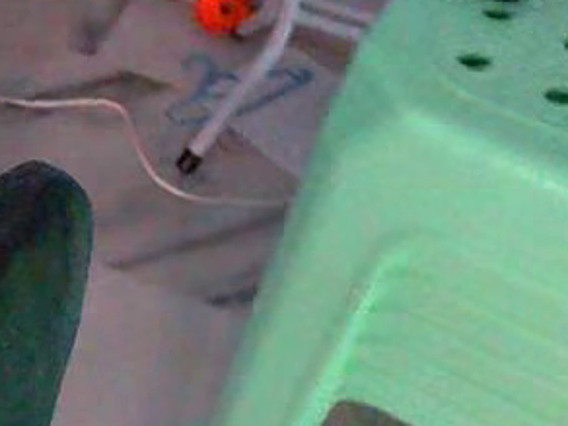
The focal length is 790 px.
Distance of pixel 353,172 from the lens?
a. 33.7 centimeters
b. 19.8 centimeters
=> a. 33.7 centimeters
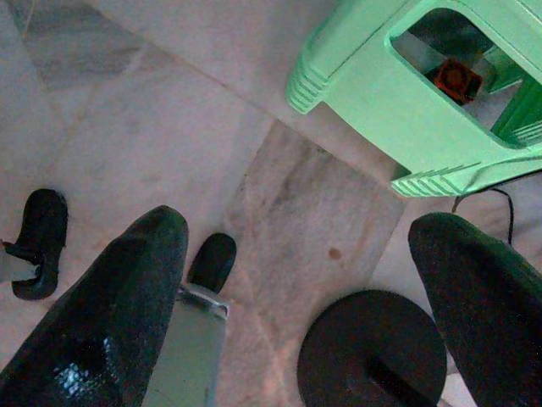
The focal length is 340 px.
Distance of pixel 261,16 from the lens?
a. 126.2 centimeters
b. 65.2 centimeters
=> b. 65.2 centimeters
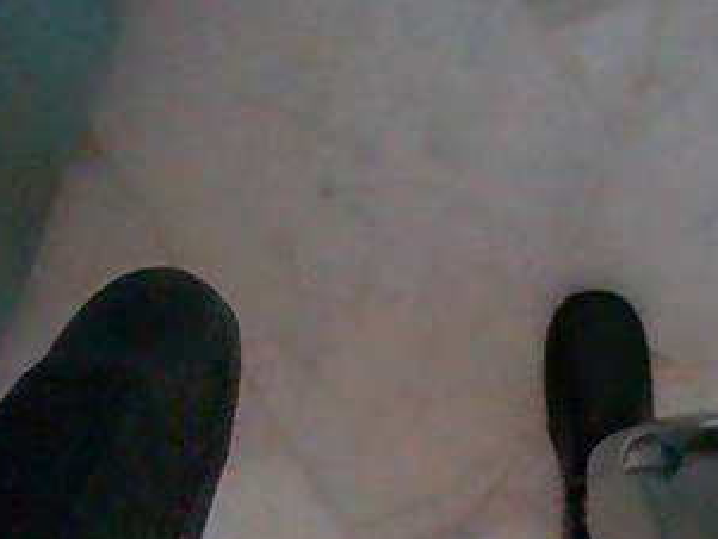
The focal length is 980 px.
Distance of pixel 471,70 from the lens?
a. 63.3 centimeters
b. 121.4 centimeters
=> a. 63.3 centimeters
